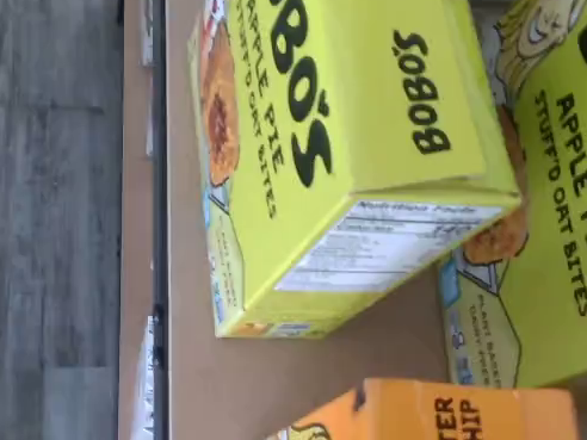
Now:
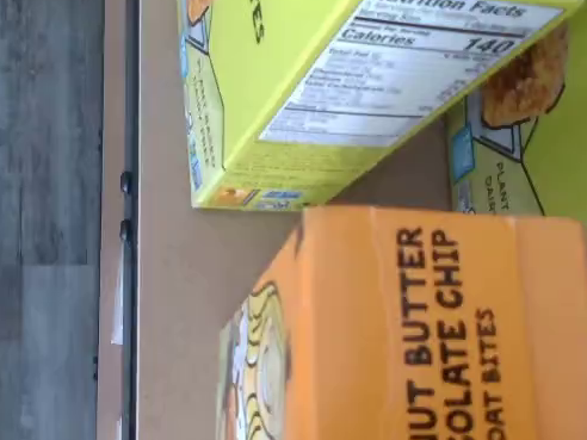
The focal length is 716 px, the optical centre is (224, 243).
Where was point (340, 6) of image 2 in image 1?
[334, 210]
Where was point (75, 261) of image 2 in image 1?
[94, 364]
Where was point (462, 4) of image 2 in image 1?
[425, 207]
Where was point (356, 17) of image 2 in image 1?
[346, 217]
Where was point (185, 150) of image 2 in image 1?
[209, 288]
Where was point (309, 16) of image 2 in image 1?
[311, 210]
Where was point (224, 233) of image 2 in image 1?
[245, 359]
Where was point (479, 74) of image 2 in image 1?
[447, 246]
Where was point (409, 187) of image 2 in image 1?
[405, 314]
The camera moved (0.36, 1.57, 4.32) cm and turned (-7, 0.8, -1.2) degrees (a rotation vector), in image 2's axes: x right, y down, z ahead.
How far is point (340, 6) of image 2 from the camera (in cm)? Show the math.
Match in image 1: (334, 210)
Lens distortion: small
Without the rotation = (334, 210) rotated by (7, -0.8, 1.2) degrees = (327, 124)
Shift in y = 124 − 6 = 118 px
Pixels from centre = 124 − 243 = -119 px
Depth = (focal length × move down − pixels from centre × move ahead) / shift = (716 × 1.57 − (-119) × 4.32) / 118 = (1124.12 − (-514.08)) / 118 = 1638.2 / 118 = 13.9 cm
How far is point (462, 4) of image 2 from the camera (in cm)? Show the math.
Match in image 1: (425, 207)
Lens distortion: small
Without the rotation = (425, 207) rotated by (7, -0.8, 1.2) degrees = (418, 123)
Shift in y = 123 − 4 = 119 px
Pixels from centre = 123 − 243 = -120 px
Depth = (focal length × move down − pixels from centre × move ahead) / shift = (716 × 1.57 − (-120) × 4.32) / 119 = (1124.12 − (-518.4)) / 119 = 1642.52 / 119 = 13.8 cm
